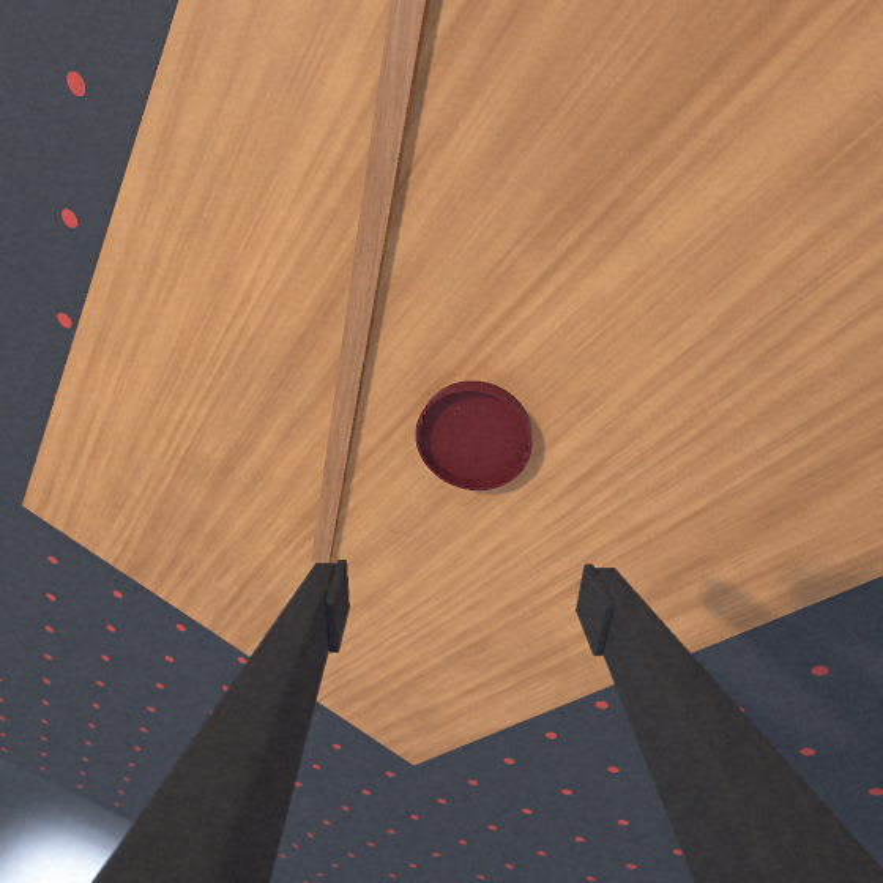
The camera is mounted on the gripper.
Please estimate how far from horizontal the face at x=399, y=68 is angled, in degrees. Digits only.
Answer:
0
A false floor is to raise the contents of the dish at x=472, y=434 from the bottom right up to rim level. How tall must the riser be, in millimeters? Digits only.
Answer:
7
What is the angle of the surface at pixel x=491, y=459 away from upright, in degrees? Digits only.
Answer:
90
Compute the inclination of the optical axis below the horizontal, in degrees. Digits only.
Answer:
58
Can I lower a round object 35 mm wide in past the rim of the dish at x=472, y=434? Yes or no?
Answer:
yes
